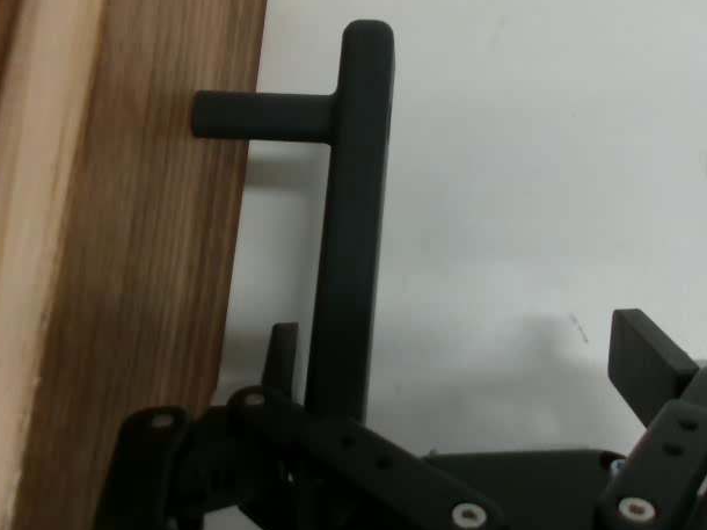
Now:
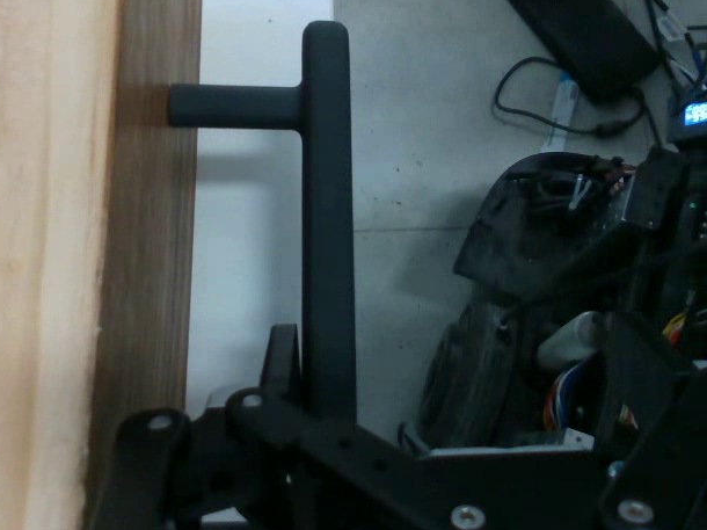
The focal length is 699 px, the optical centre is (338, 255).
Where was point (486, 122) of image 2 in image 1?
out of view
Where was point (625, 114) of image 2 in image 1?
out of view
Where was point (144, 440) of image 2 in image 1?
on the gripper
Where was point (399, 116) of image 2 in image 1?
out of view
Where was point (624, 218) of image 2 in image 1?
out of view
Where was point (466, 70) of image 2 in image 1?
out of view
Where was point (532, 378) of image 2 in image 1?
out of view
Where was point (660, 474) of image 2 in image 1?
on the gripper
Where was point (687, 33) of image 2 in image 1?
out of view
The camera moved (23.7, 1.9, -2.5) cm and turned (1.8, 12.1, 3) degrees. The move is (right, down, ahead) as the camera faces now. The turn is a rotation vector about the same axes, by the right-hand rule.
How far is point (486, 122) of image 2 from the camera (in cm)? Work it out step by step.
Match in image 1: out of view, so can't triangulate
Depth ~ 87.4 cm
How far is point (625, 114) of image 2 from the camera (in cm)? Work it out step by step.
Match in image 1: out of view, so can't triangulate
Depth ~ 90.0 cm
